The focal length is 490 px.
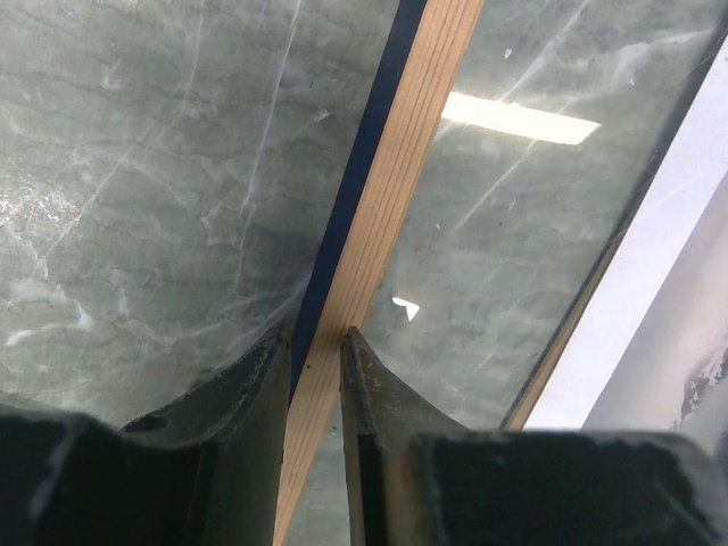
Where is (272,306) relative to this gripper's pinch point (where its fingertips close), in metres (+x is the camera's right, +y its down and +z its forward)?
(-0.016, -0.007, 0.013)

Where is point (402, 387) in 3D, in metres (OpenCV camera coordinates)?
(0.007, 0.022, 0.096)

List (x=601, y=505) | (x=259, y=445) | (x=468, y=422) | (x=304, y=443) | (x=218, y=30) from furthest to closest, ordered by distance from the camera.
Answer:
(x=468, y=422), (x=304, y=443), (x=218, y=30), (x=259, y=445), (x=601, y=505)

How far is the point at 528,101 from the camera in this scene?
164 mm

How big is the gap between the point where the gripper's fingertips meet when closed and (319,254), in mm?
27

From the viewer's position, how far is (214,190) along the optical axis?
14.0 centimetres

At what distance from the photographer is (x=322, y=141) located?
14.5 centimetres

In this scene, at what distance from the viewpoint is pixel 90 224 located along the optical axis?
0.132 meters

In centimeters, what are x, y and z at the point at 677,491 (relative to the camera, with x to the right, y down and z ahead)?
(2.0, 1.4, 3.3)

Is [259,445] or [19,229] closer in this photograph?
[259,445]

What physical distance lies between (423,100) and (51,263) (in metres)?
0.116

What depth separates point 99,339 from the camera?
0.146 m

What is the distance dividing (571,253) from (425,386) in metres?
0.078

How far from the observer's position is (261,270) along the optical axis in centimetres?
15.5

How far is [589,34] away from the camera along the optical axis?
0.531ft

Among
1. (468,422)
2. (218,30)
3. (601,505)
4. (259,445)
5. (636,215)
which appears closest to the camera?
(601,505)

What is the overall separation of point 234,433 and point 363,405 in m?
0.024

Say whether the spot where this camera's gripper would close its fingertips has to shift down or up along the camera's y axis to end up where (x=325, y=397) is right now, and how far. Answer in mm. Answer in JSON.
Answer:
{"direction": "down", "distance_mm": 24}

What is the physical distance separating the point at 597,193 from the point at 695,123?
0.044 m

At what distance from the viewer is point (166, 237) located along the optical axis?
0.141 metres

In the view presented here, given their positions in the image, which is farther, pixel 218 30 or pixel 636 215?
pixel 636 215

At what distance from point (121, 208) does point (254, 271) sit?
4.3 cm

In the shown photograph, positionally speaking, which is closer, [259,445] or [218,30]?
[259,445]

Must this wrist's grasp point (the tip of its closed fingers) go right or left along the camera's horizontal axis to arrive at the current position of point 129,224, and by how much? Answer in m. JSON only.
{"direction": "left", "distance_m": 0.052}

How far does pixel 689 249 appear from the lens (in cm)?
21.4

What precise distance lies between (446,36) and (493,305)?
0.327ft

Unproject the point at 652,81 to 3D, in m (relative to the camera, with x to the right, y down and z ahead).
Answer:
(0.101, -0.067, 0.177)
